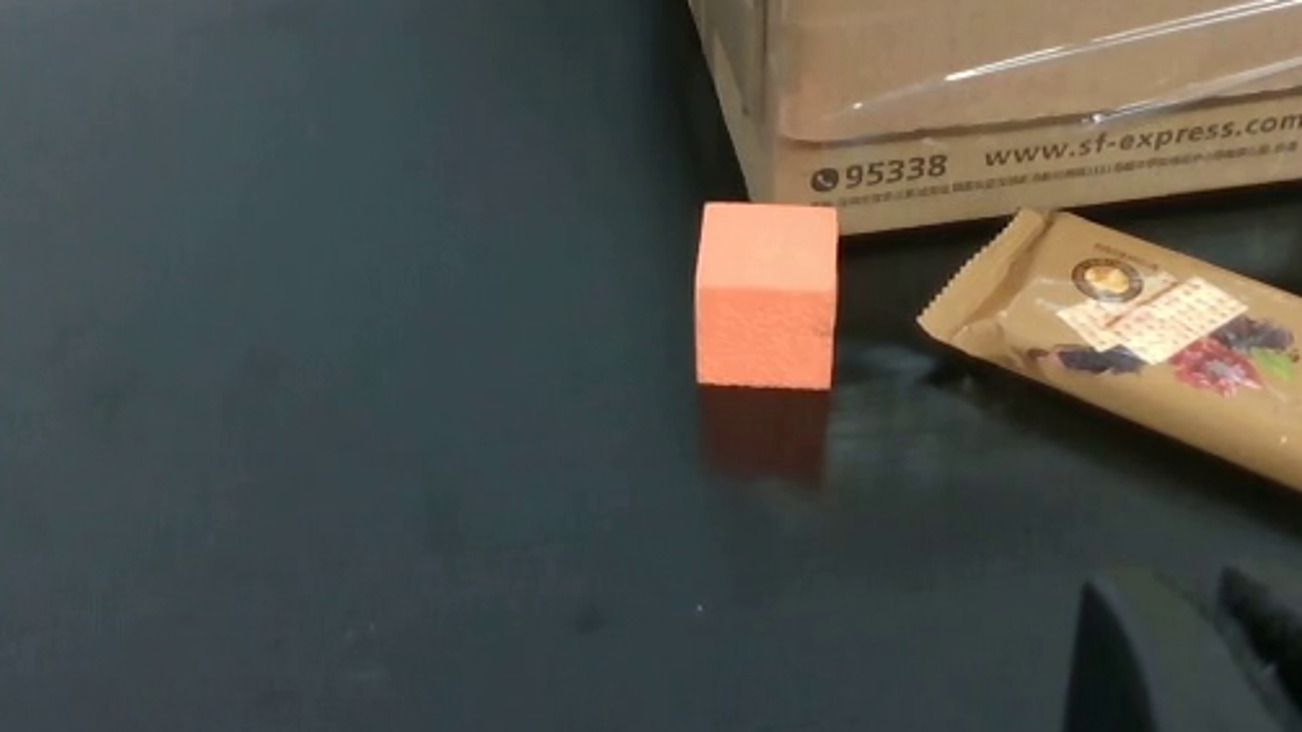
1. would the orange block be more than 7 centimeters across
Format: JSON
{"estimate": false}
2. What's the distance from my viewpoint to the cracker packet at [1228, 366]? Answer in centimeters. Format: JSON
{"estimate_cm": 38.7}
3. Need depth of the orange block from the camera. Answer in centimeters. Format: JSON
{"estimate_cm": 39.3}
